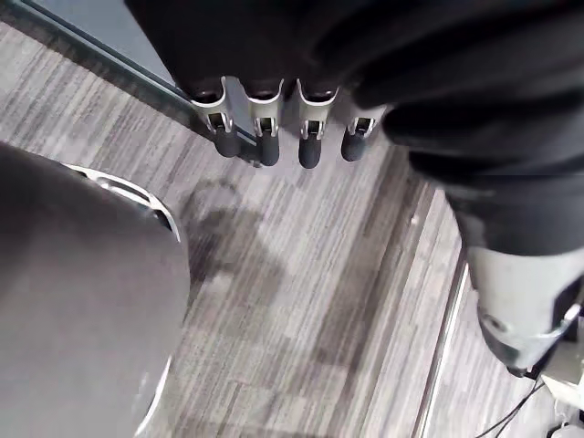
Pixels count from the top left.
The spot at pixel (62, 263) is 45.3 cm above the floor.
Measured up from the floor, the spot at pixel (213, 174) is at 0.0 cm.
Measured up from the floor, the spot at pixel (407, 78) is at 55.2 cm.
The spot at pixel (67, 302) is 45.4 cm above the floor.
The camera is 59.7 cm above the floor.
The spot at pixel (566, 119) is 56.9 cm above the floor.
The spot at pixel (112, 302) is 42.9 cm above the floor.
